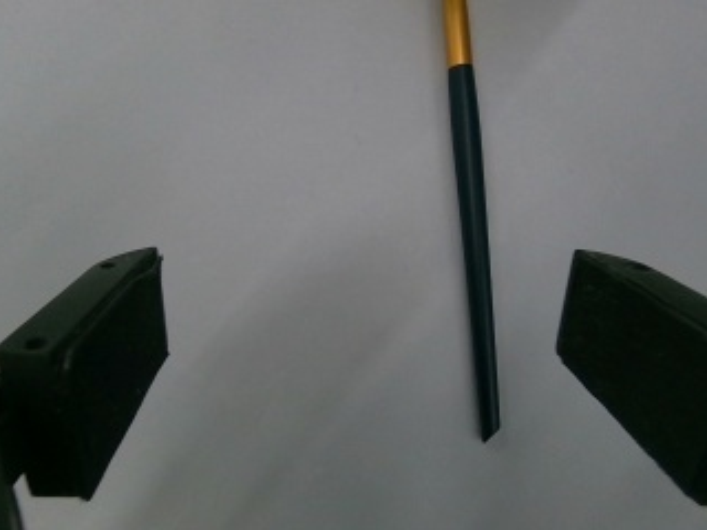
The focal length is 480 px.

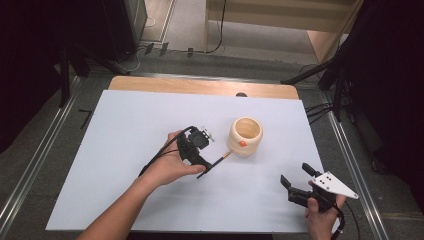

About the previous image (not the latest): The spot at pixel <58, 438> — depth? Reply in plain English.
Somewhere near 64 mm.
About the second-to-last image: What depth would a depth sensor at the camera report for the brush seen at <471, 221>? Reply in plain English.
Somewhere near 143 mm.
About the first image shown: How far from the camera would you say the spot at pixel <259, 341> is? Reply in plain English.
That's 142 mm.
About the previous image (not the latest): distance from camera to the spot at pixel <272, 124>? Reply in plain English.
The depth is 146 mm.
